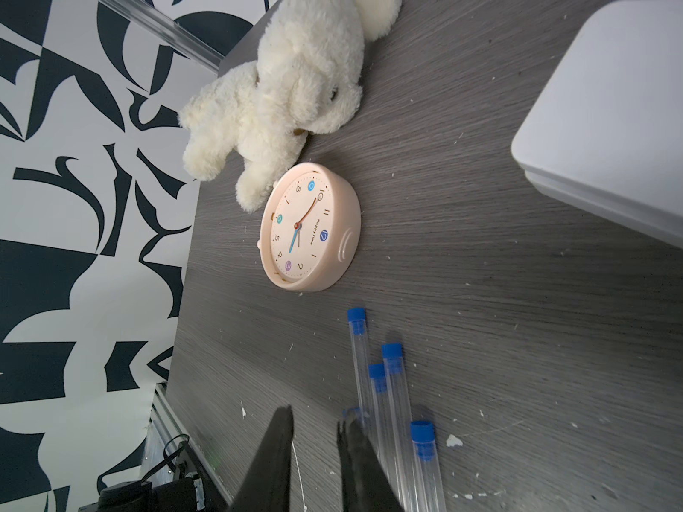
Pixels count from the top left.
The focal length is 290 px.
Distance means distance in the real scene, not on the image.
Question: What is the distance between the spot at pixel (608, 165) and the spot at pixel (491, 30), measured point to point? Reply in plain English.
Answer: About 15.4 cm, straight-line.

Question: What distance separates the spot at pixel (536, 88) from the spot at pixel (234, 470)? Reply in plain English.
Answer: It comes to 47.2 cm.

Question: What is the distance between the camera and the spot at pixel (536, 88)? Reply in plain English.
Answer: Looks like 18.9 cm.

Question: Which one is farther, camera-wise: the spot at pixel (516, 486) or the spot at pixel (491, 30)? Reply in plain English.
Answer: The spot at pixel (491, 30) is further.

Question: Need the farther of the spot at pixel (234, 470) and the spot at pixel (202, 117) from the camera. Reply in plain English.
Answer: The spot at pixel (234, 470), it's more distant.

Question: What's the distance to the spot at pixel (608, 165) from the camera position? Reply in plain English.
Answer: Close to 11.8 cm.

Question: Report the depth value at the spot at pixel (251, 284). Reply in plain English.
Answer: It's 39.4 cm away.

